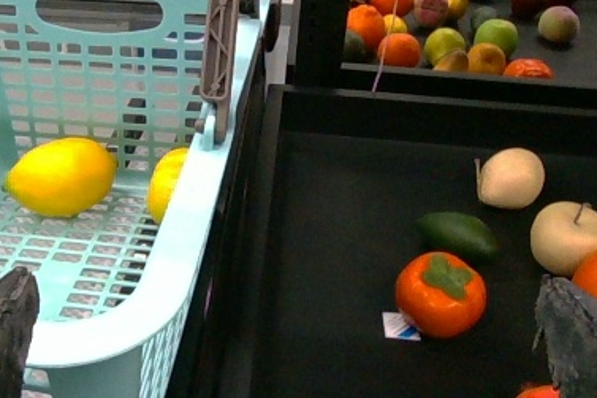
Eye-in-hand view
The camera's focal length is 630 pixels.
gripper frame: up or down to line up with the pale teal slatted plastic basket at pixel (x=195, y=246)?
Down
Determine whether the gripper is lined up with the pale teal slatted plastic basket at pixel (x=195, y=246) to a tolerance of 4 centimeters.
No
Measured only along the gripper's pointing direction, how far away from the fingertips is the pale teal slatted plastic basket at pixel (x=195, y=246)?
98 millimeters
